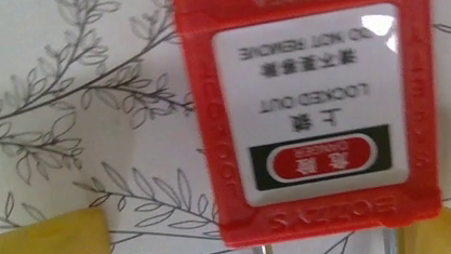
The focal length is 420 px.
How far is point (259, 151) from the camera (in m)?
0.071
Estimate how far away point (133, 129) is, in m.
0.088
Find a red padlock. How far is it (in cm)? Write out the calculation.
Pixel: (305, 105)
Endpoints: (197, 116), (433, 84)
Span in the image = √((433 − 197)² + (116 − 84)²) = 238 px
Real span ≈ 3.8 cm
Distance = focal length × real span ÷ span in the image = 420 × 3.8 ÷ 238 = 6.7 cm
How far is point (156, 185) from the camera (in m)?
0.092
